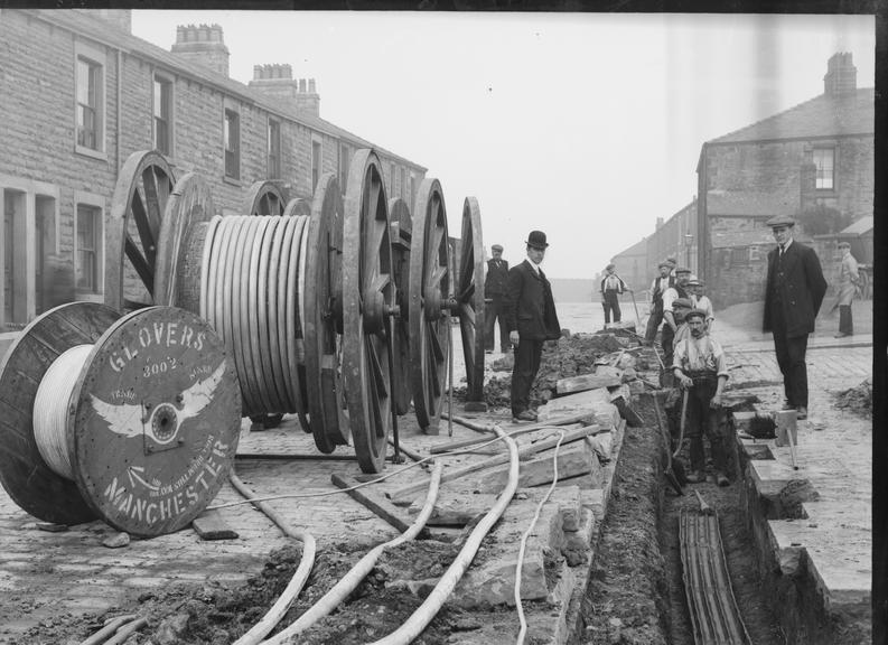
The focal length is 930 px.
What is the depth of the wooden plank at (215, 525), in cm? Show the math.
Endpoints: (194, 531), (235, 531)
Actual size ~ 24.9 cm
Size in pixels = 235 - 194 = 41 px
Depth = focal length * actual size / size in pixels = 930 * 24.9 / 41 = 564.8 cm
